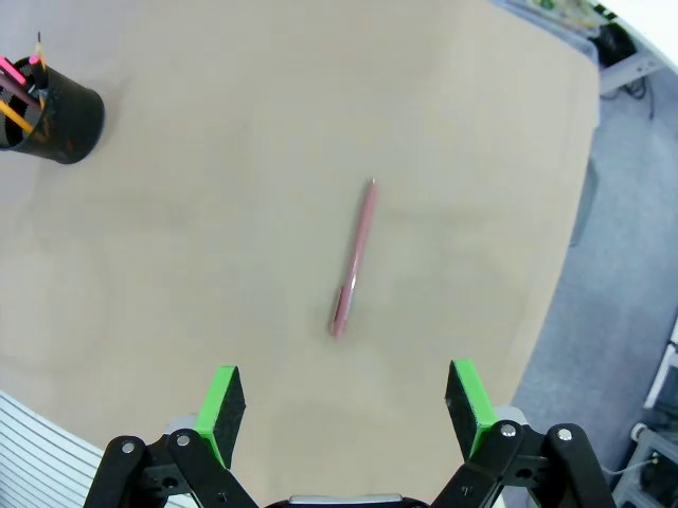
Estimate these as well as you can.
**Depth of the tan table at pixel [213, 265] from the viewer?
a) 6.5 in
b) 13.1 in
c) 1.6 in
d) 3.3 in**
b)

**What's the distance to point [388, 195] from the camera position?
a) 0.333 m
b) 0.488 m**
a)

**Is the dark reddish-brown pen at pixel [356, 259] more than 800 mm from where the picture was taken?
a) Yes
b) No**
b)

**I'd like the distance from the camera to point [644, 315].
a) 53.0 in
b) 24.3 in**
a)

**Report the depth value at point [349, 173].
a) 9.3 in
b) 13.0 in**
b)

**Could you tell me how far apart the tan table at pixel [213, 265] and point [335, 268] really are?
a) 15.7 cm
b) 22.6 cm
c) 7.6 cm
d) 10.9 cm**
d)

